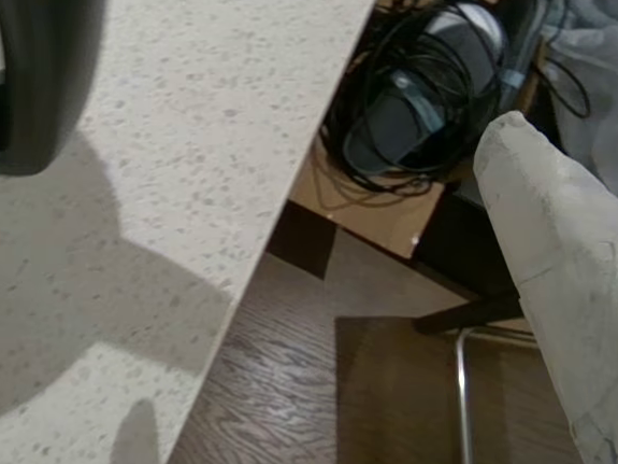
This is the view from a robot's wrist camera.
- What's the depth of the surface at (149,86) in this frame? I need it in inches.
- 11.4 inches.
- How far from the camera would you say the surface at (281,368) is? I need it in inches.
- 41.8 inches.
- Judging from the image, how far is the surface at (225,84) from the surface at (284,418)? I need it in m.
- 0.817 meters.
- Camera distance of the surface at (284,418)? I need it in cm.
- 104.8 centimeters.
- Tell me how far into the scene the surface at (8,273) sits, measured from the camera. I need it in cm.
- 24.4 centimeters.
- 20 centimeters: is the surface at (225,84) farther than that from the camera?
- Yes.
